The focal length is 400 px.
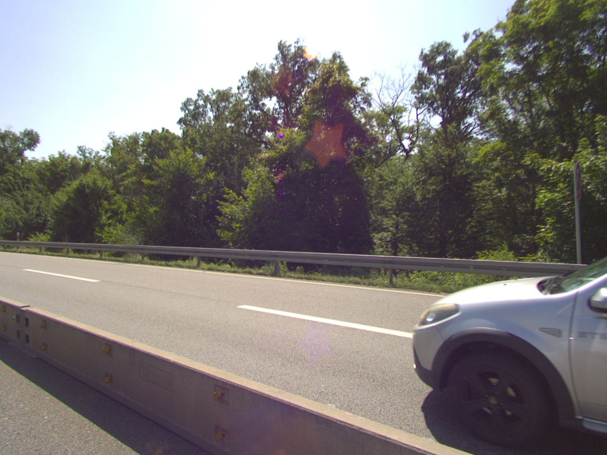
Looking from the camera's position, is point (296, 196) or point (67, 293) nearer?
point (67, 293)

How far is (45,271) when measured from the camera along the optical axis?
1453 cm

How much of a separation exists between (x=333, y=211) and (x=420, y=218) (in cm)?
512

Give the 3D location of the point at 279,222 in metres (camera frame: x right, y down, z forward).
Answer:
(-1.08, -0.20, 17.45)

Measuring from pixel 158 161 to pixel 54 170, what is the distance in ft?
100

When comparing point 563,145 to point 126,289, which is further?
point 563,145

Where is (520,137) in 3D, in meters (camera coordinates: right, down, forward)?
(10.83, -4.40, 20.81)

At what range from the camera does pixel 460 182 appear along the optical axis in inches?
889

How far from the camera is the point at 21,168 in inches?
2483

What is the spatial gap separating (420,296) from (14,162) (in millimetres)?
73924

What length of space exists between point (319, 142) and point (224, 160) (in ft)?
33.9

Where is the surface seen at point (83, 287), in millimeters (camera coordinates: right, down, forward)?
(-5780, 1547, 10147)

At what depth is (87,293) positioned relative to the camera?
9483 mm

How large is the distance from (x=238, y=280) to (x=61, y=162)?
49153mm

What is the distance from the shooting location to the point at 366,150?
69.5ft

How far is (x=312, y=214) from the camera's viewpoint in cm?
1882

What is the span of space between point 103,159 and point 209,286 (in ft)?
154

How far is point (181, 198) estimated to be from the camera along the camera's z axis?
24.8 m

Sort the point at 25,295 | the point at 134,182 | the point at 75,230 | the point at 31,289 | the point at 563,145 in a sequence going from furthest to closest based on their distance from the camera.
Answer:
the point at 75,230 > the point at 134,182 > the point at 563,145 > the point at 31,289 > the point at 25,295

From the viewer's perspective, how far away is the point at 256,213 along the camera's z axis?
18.1m

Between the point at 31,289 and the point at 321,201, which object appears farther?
the point at 321,201

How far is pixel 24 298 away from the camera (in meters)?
8.58

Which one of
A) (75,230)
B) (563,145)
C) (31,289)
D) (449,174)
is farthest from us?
(75,230)
